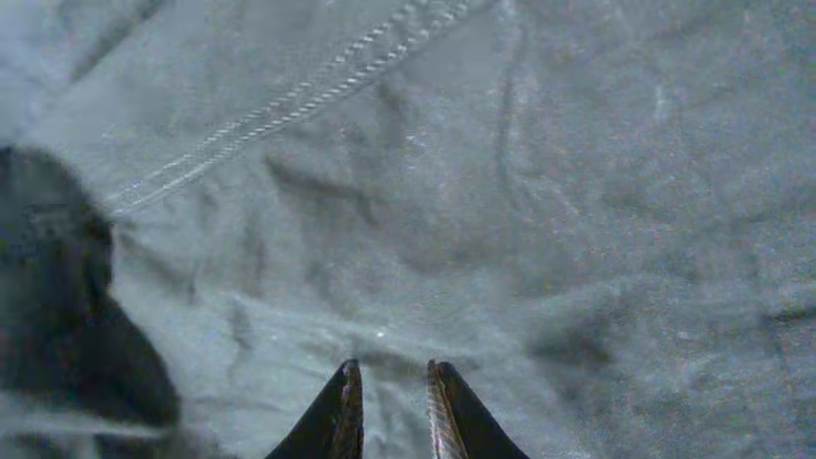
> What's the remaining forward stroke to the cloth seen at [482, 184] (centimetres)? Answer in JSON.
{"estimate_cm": 4.5}
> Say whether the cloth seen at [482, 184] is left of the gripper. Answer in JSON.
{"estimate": false}
